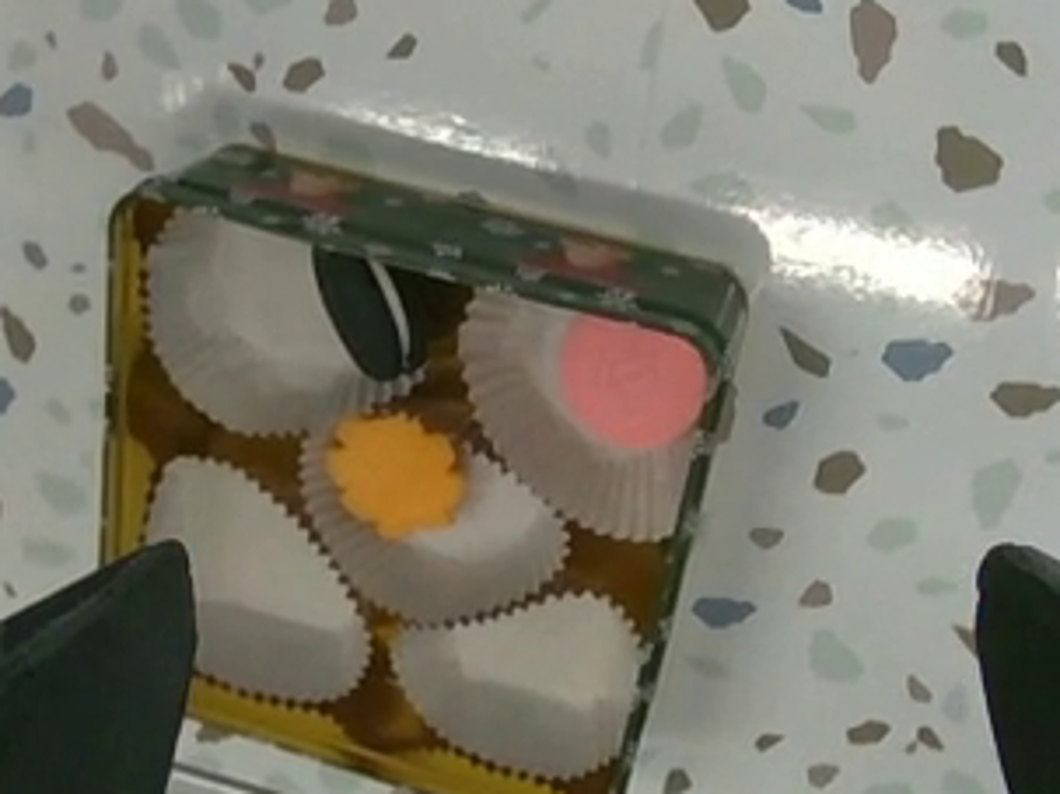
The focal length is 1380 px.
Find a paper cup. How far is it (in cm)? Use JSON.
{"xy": [274, 610], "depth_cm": 45.8}
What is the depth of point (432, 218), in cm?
37.9
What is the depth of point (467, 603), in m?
0.415
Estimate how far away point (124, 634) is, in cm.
12.7
